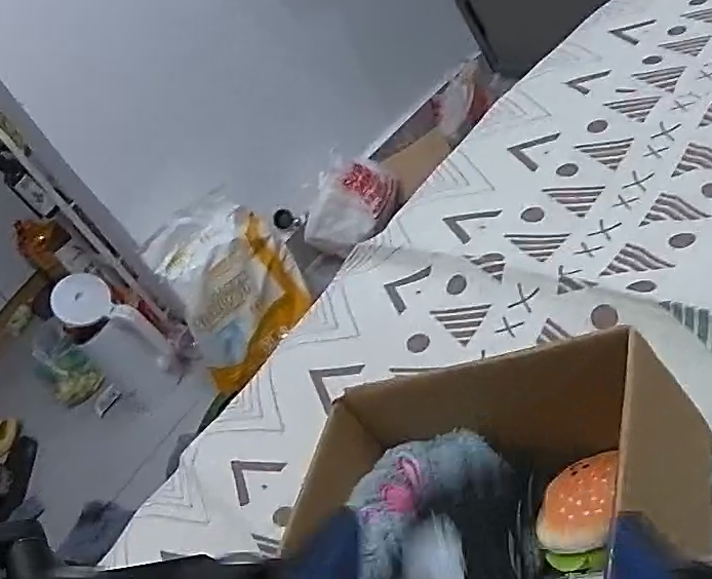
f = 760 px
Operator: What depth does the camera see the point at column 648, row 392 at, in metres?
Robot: 0.25 m.
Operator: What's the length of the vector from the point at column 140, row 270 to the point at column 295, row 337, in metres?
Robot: 1.00 m.
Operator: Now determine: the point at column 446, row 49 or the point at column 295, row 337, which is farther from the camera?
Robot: The point at column 446, row 49.
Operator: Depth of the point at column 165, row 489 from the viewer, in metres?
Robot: 0.53 m.
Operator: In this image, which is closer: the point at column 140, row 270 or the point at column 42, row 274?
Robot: The point at column 140, row 270.
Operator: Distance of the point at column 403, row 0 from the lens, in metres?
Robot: 1.61 m.
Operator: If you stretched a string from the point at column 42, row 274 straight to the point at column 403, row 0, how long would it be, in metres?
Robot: 1.44 m.
